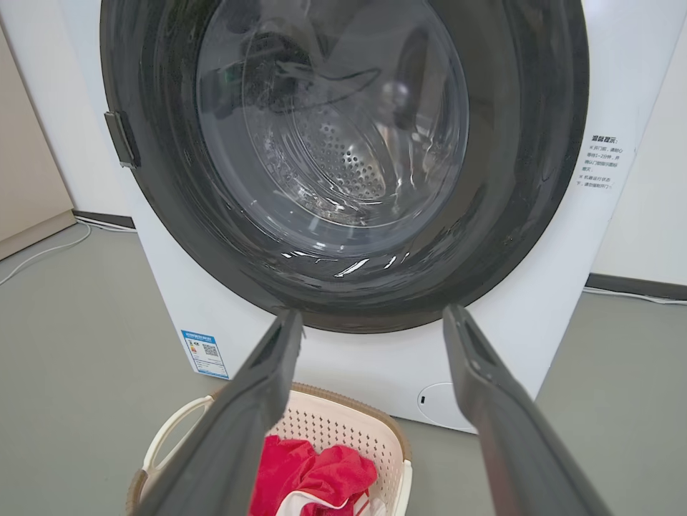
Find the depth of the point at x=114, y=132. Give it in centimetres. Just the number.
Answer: 40.9
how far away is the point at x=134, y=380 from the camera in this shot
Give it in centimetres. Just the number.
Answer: 72.9
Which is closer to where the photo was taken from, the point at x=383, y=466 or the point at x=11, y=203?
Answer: point at x=383, y=466
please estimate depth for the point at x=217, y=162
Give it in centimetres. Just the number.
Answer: 43.9
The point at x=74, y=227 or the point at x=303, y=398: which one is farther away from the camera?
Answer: point at x=74, y=227
